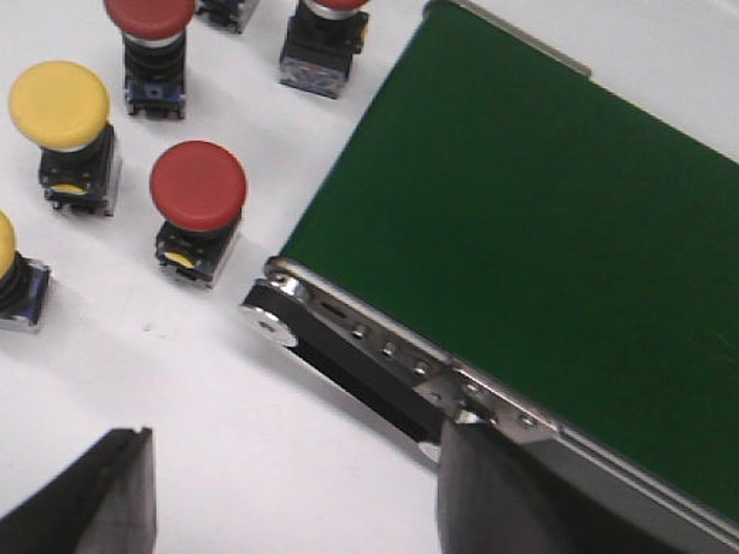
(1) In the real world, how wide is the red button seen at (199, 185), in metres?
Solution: Best guess: 0.037 m.
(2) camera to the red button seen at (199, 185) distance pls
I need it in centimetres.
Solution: Close to 27.2 cm.
